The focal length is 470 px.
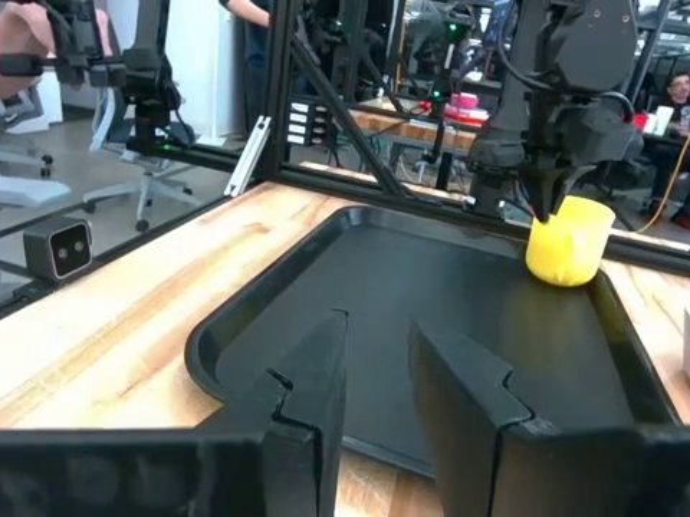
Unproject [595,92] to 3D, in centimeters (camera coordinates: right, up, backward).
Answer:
(22.8, 15.1, -42.2)

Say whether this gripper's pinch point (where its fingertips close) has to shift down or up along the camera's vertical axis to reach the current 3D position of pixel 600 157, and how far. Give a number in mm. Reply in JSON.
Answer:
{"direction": "up", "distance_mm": 119}

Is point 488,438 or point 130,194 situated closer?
point 488,438

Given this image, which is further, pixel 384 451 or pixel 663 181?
pixel 663 181

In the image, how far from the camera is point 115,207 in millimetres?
2671

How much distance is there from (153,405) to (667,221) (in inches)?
180.56

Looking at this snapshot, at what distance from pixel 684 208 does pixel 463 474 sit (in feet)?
15.367

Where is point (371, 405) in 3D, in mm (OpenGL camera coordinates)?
(19, -106, -337)

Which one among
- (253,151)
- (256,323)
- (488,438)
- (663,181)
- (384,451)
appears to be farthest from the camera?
(663,181)

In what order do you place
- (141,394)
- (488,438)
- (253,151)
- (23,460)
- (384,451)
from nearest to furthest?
(23,460), (488,438), (384,451), (141,394), (253,151)

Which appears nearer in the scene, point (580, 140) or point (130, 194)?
point (580, 140)

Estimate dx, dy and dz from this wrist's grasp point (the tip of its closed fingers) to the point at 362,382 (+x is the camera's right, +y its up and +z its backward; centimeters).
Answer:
(0.4, -7.7, -25.0)

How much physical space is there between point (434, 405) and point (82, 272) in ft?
1.421

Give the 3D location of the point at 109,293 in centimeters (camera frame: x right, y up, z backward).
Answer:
(-21.1, -3.2, -41.9)

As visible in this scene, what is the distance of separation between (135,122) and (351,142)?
0.414 metres

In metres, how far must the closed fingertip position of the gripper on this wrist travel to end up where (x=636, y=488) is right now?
0.071

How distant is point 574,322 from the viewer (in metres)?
0.497

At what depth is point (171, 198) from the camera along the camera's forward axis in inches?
109.06

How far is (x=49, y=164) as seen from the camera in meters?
3.046

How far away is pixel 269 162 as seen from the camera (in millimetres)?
802

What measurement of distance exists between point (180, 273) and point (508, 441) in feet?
1.487

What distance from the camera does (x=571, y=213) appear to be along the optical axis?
0.561 meters

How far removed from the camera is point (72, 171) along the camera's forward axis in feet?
9.918

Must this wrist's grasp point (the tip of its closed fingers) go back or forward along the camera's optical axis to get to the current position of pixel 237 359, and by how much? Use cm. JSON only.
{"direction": "forward", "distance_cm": 25.2}

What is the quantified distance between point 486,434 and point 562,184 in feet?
1.672

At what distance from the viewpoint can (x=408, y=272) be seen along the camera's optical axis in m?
0.555

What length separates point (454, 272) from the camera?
1.882 ft
